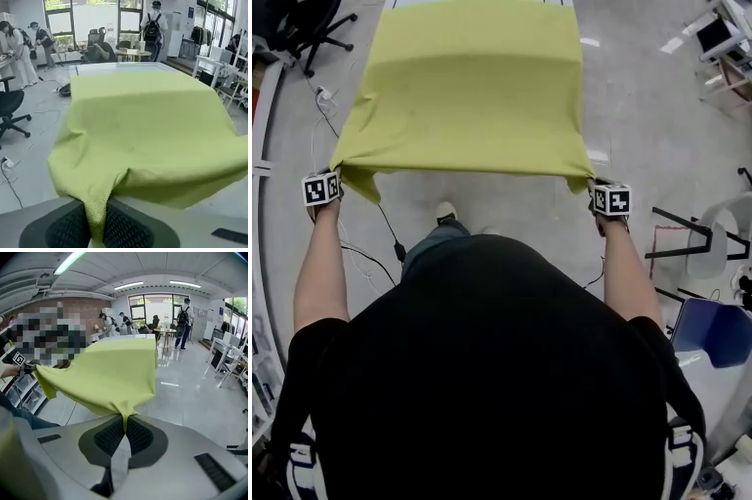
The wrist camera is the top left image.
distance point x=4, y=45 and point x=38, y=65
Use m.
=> Around 2.32 m, point to point.
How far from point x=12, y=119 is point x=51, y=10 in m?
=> Approximately 6.37 m.
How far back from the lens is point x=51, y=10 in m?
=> I'd estimate 4.77 m.
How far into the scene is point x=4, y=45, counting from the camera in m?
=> 3.31 m.
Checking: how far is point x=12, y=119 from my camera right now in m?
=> It's about 1.88 m away.
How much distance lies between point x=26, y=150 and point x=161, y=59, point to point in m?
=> 7.68 m
